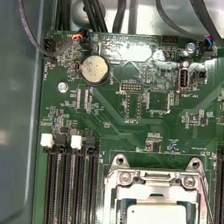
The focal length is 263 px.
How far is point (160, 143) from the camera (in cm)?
19.5
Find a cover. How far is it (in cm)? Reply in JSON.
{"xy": [152, 178], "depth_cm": 18.8}
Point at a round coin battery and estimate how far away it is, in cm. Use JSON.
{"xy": [94, 71], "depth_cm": 19.1}
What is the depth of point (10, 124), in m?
0.161
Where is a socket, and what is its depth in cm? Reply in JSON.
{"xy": [108, 218], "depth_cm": 19.1}
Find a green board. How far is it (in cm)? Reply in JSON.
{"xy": [152, 98], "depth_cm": 19.7}
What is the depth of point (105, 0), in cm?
21.8
